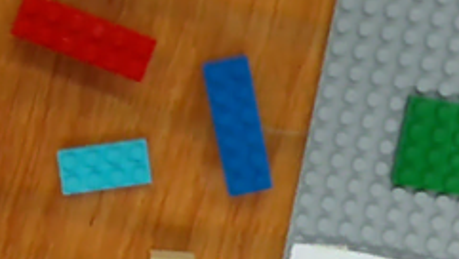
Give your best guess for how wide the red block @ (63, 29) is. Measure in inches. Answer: 0.6 in
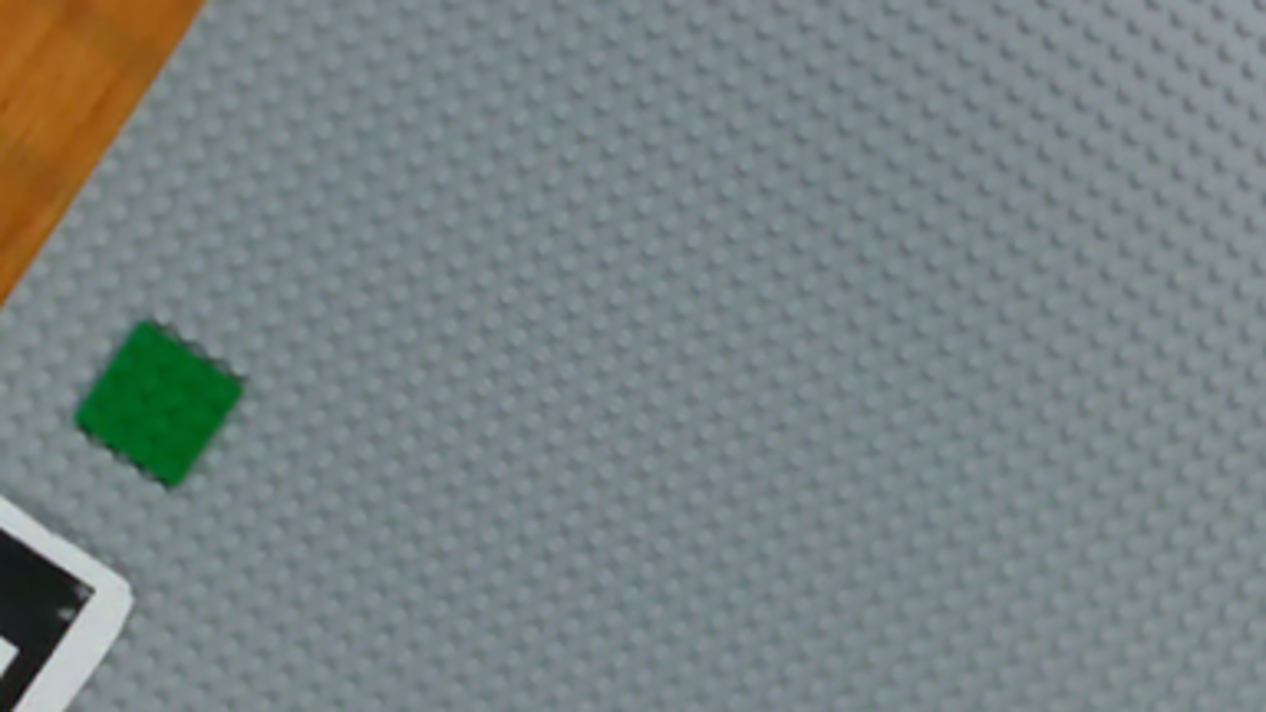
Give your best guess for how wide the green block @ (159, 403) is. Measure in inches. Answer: 1.3 in
